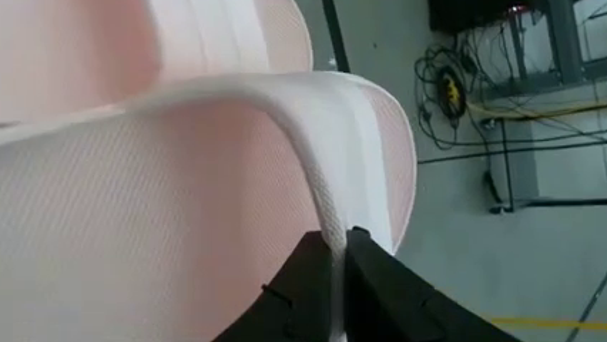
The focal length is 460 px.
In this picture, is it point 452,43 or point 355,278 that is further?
point 452,43

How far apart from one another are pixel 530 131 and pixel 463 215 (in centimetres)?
73.9

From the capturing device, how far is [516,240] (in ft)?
9.554

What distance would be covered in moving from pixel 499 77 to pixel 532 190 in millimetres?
696

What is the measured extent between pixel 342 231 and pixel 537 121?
115.98 inches

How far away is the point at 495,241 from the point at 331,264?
2.874 metres

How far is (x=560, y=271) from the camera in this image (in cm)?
338.3

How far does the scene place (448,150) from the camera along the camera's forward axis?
2431 millimetres

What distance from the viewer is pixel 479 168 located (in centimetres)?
265.8

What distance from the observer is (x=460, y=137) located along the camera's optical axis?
8.301ft

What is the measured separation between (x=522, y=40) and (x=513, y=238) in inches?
46.65

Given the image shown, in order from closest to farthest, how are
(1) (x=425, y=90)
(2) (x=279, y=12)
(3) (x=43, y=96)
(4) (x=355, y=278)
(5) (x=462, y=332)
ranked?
(5) (x=462, y=332) < (4) (x=355, y=278) < (3) (x=43, y=96) < (2) (x=279, y=12) < (1) (x=425, y=90)

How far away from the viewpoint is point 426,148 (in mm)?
2295

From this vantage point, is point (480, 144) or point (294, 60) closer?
point (294, 60)

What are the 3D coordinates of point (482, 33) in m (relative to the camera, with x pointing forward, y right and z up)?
(2.595, 0.996, 0.767)

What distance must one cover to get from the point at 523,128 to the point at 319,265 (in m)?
2.994

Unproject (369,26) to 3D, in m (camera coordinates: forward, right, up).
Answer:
(2.065, 0.294, 0.646)

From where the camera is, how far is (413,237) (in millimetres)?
2159

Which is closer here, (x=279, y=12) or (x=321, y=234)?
(x=321, y=234)

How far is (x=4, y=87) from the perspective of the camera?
0.144 metres

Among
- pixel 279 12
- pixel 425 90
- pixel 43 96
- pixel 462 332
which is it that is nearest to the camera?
pixel 462 332

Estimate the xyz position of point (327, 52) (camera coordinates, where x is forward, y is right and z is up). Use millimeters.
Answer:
(1856, 93, 478)

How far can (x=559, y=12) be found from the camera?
7.422 feet
